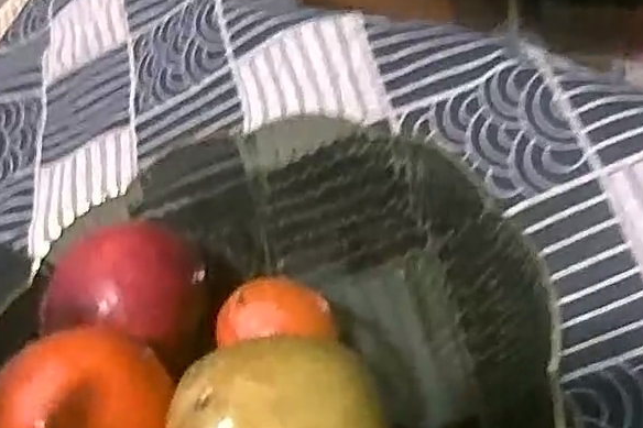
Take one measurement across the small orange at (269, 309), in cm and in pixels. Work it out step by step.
True size ≈ 4.1 cm
Endpoints: (218, 312), (329, 306)
Size in the image = √((329 − 218)² + (312 − 306)²) = 111 px
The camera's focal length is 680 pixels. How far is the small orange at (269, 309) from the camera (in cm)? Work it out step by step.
Depth = focal length × true size / size in the image = 680 × 4.1 / 111 = 25.1 cm
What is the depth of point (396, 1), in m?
0.794
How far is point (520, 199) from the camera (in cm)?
26.6
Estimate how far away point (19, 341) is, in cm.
26.9
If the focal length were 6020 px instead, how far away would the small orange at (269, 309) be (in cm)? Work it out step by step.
Depth = focal length × true size / size in the image = 6020 × 4.1 / 111 = 222.4 cm
